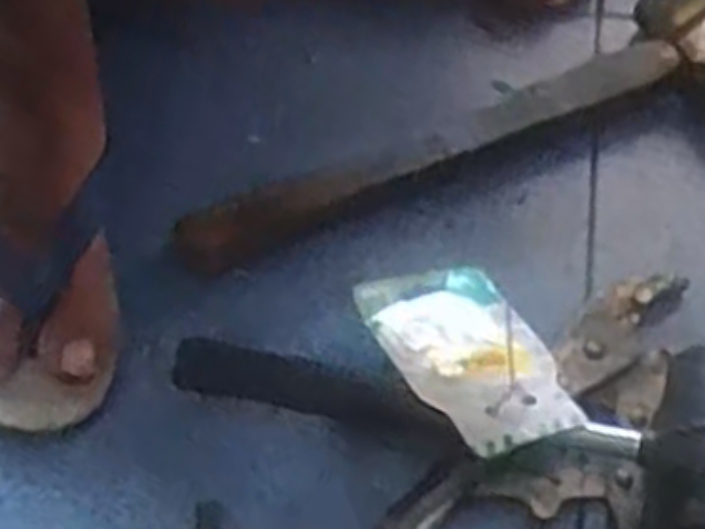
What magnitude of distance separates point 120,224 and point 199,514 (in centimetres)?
15.5

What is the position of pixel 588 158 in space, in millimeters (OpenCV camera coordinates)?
(121, -55, 669)

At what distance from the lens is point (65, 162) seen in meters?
0.602

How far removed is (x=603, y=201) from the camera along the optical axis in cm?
66.1

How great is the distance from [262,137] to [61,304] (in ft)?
0.491

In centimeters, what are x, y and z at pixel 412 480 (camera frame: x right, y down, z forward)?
(2.6, 9.5, 57.2)

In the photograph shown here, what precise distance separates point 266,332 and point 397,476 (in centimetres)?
10.1

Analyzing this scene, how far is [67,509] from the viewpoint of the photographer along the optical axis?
0.584 meters

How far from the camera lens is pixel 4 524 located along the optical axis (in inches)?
22.90

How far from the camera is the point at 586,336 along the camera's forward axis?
60.2 centimetres

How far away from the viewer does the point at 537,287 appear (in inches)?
24.99

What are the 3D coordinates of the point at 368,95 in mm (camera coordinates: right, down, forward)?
(9, -91, 699)

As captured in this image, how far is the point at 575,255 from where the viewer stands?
64.5 cm

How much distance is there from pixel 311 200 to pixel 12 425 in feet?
0.579

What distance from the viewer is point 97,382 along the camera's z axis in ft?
1.940

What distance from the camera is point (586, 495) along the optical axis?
568 millimetres
